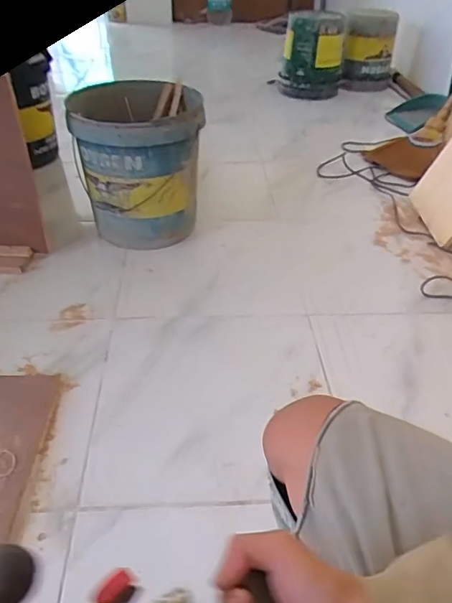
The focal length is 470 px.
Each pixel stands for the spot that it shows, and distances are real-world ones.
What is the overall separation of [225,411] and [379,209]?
0.801 meters

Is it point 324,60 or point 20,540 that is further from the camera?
point 324,60

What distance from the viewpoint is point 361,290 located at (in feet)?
3.447

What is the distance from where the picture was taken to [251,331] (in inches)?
37.08

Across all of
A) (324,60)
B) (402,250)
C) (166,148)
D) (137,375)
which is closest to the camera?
(137,375)

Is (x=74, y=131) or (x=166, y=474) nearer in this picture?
(x=166, y=474)

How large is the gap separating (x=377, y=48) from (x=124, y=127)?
1.566 m

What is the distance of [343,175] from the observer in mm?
1430

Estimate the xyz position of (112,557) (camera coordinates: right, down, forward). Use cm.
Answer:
(-14.7, 33.2, 60.7)

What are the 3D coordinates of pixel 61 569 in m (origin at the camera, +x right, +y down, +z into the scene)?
(-0.207, 0.338, 0.589)

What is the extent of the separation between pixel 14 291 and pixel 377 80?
71.97 inches

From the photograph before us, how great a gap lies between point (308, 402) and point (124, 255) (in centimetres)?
72.2

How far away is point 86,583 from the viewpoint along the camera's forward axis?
58.2cm

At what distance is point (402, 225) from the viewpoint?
1.233 m

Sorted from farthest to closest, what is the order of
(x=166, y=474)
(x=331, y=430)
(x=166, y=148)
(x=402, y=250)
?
(x=402, y=250) > (x=166, y=148) > (x=166, y=474) > (x=331, y=430)

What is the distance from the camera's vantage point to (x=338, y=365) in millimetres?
877

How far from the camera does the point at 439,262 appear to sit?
113.2cm

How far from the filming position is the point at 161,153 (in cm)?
98.6

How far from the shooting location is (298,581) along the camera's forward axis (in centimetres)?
30.5

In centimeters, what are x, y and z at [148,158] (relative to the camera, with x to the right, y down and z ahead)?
(-16.4, -30.2, 98.5)

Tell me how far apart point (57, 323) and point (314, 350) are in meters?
0.513

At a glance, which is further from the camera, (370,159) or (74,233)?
(370,159)

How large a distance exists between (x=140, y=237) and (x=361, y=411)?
76.5 cm
